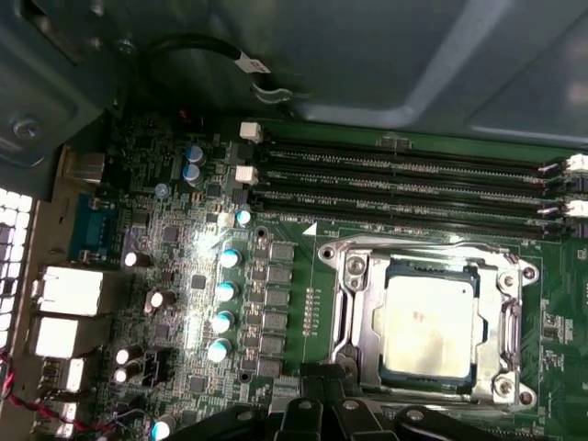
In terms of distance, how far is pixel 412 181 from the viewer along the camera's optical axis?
0.17 metres

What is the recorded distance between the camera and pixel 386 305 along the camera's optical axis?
161 millimetres

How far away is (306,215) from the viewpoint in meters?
0.17

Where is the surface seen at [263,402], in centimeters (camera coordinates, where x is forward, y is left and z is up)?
(16.3, 1.3, -8.0)

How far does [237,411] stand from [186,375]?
7.4cm

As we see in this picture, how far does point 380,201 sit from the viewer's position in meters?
0.17

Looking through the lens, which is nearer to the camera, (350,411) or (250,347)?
(350,411)

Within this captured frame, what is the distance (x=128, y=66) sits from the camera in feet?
0.45

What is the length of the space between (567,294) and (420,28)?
0.460 feet

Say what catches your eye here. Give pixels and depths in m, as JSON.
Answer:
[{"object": "thin silvery cpu cover", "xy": [507, 322], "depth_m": 0.161}, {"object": "green motherboard", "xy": [185, 249], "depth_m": 0.172}]

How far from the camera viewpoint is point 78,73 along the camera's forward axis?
0.374 feet

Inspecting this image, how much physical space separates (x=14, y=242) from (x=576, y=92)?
0.21 meters

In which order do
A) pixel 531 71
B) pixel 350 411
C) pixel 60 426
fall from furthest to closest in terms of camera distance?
pixel 60 426 > pixel 531 71 > pixel 350 411

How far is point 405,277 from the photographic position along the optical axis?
0.16m

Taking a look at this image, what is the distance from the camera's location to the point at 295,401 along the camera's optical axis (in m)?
0.10

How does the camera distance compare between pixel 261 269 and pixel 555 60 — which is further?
pixel 261 269

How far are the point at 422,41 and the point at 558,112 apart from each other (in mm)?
75

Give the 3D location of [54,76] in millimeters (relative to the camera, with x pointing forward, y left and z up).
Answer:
(107, 71, 44)
